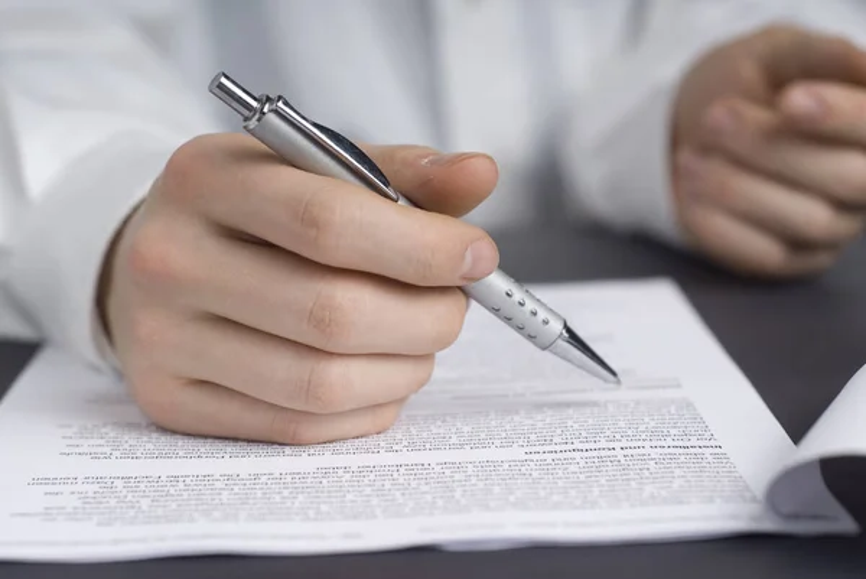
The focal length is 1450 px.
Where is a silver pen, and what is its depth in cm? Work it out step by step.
Location: (365, 173)
Edges: (218, 75), (617, 381)
Size in pixels = √((617 − 218)² + (381 − 75)²) = 503 px
Actual size ≈ 13.0 cm
Depth = focal length × actual size ÷ size in pixels = 1450 × 13.0 ÷ 503 = 37.5 cm
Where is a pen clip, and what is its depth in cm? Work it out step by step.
Location: (339, 149)
Edges: (274, 98), (401, 198)
Size in pixels = √((401 − 274)² + (198 − 98)²) = 162 px
Actual size ≈ 4.2 cm
Depth = focal length × actual size ÷ size in pixels = 1450 × 4.2 ÷ 162 = 37.6 cm
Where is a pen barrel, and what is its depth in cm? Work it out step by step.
Location: (481, 290)
Edges: (256, 117), (556, 337)
Size in pixels = √((556 − 256)² + (337 − 117)²) = 372 px
Actual size ≈ 10.1 cm
Depth = focal length × actual size ÷ size in pixels = 1450 × 10.1 ÷ 372 = 39.4 cm
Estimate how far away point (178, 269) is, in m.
0.39
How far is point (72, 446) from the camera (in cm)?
39.4
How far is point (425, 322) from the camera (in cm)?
38.7
